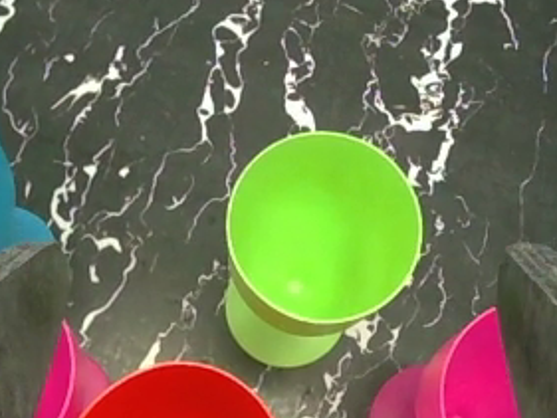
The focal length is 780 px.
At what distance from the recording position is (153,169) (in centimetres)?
50.4

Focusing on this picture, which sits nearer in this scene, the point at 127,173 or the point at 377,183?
the point at 377,183

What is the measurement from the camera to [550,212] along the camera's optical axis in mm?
519

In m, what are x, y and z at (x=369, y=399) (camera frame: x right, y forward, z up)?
(0.055, 0.469, -0.113)

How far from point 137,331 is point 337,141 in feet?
0.648

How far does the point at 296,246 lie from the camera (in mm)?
395

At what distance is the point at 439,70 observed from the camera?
54.8 cm

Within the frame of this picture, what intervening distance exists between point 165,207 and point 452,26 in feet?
0.812

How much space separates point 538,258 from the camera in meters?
0.130

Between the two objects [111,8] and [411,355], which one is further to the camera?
[111,8]

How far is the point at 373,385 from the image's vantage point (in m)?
0.472

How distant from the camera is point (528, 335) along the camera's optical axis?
0.131 m

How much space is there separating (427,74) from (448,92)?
0.020m

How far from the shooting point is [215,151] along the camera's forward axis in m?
0.511

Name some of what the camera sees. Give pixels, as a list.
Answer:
- pink wine glass [464,411]
- magenta wine glass [68,381]
- green wine glass [320,232]

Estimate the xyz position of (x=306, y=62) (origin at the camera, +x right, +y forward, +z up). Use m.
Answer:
(0.020, 0.539, 0.102)

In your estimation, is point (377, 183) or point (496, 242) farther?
point (496, 242)

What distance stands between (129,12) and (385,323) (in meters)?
0.273
